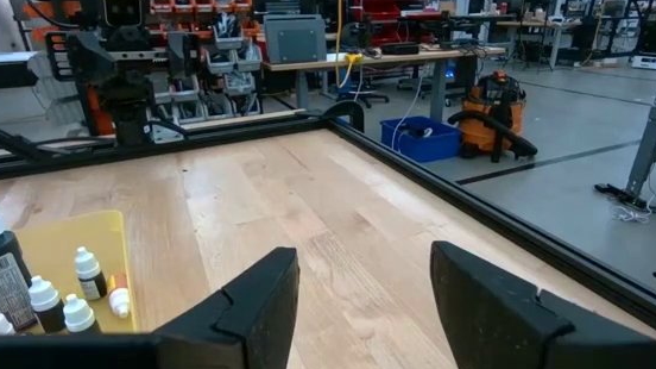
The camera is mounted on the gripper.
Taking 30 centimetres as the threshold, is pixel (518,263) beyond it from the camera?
yes
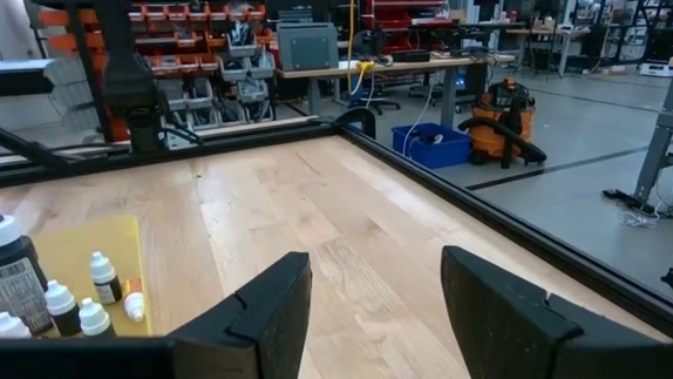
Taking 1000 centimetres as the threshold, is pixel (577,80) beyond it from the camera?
no
